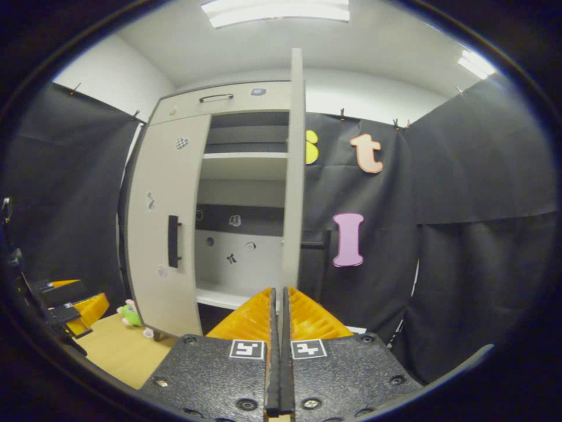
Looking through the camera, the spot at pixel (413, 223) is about 0.882 metres away.
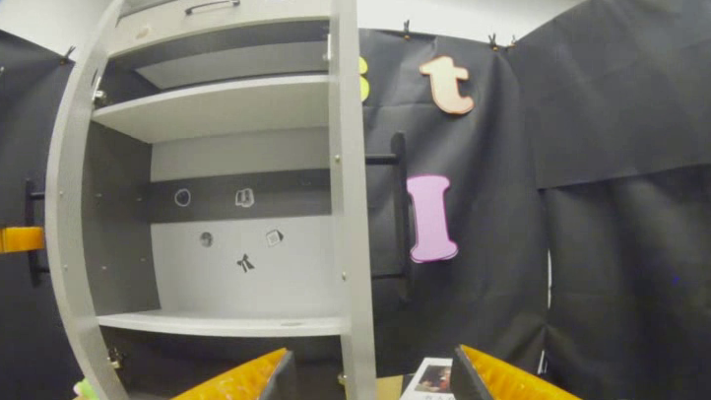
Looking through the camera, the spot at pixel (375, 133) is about 1.006 metres away.
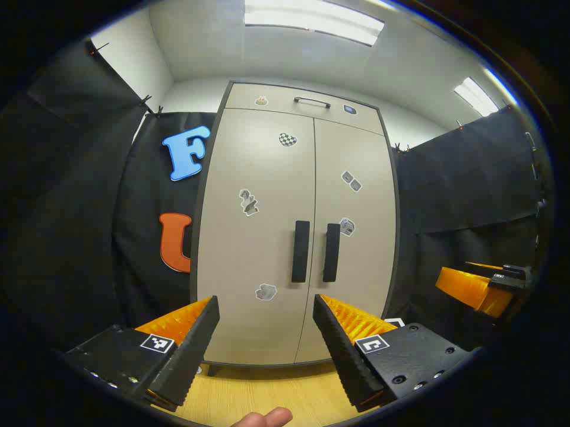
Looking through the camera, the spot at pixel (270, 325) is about 0.354 metres away.
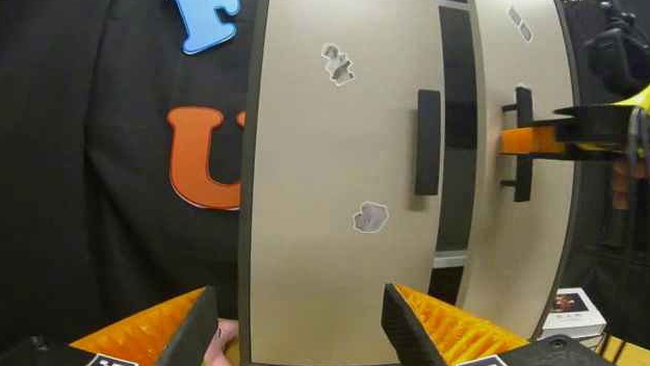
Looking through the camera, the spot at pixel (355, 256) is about 0.414 metres away.
